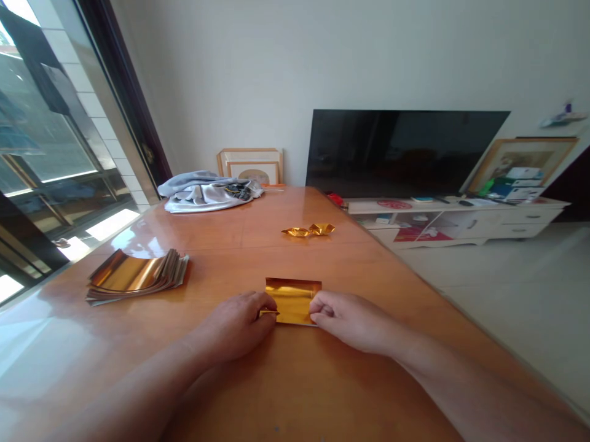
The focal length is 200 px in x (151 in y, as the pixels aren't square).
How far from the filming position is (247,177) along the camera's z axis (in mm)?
1490

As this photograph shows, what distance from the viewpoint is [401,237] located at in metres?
1.871

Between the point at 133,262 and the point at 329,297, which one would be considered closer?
the point at 329,297

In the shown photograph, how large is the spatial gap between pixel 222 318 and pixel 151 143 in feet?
4.498

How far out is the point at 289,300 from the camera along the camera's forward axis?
1.184 ft

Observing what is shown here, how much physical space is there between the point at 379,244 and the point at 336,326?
0.382 m

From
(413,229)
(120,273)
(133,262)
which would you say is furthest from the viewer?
(413,229)

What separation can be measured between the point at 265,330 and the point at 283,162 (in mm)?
1471

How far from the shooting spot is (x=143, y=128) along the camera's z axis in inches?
41.01

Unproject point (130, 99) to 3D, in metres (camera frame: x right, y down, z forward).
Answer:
(-0.839, -0.820, 0.952)

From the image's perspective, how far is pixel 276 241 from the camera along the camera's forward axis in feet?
1.866

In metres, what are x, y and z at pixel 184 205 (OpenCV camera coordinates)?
(-0.472, -0.085, 0.790)

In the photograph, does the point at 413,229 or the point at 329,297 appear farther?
the point at 413,229

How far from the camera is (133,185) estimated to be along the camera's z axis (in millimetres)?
1286

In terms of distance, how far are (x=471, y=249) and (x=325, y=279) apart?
2328 millimetres

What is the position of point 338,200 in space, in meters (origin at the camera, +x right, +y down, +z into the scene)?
(0.302, -0.191, 1.464)

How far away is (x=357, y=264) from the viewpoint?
1.565 ft

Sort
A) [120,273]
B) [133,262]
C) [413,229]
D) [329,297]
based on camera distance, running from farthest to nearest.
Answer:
[413,229]
[133,262]
[120,273]
[329,297]

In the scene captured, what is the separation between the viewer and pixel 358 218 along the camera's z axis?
5.243ft

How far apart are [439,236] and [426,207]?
50.1 centimetres

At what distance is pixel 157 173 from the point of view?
3.923 feet

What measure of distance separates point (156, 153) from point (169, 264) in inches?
46.47
